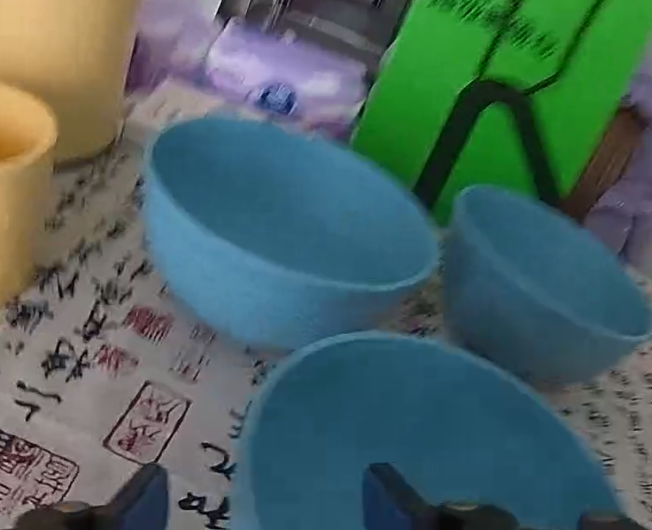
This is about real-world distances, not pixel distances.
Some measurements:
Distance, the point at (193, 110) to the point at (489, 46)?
227 mm
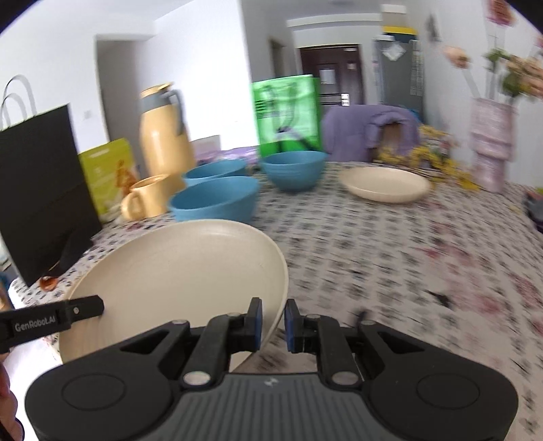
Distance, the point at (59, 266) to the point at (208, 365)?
523 mm
